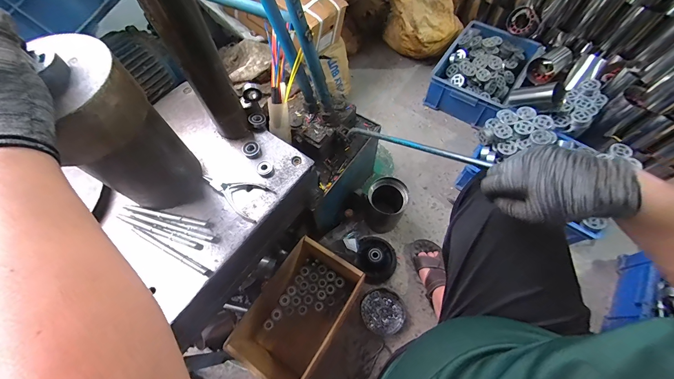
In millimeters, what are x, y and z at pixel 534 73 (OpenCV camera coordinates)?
(746, -439, 1081)

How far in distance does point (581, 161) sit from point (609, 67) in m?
1.158

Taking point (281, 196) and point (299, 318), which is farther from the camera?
point (299, 318)

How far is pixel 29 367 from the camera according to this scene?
0.151 meters

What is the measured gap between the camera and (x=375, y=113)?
1.196m

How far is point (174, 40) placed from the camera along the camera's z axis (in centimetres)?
39.7

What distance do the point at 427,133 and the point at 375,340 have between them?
0.787 meters

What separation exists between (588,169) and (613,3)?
120.8 cm

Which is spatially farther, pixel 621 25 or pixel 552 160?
pixel 621 25

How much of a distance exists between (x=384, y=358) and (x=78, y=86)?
86.2 centimetres

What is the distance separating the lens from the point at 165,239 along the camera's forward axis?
48.7cm

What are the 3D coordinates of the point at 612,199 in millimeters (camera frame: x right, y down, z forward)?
(288, 11, 299)

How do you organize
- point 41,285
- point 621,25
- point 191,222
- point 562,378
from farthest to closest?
point 621,25 > point 191,222 > point 562,378 > point 41,285

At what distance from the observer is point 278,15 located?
1.718 ft

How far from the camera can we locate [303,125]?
70.2 cm

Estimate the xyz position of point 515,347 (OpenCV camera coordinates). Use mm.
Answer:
(207, 183, 331)

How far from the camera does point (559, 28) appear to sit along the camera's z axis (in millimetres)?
1200

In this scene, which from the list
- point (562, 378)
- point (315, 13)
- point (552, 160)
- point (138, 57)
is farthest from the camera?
point (315, 13)

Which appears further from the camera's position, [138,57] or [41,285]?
[138,57]

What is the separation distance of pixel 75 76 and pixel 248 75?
1.480 feet

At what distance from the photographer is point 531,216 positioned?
338mm

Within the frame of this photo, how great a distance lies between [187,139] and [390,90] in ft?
3.117

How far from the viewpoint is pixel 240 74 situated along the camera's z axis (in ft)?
2.387
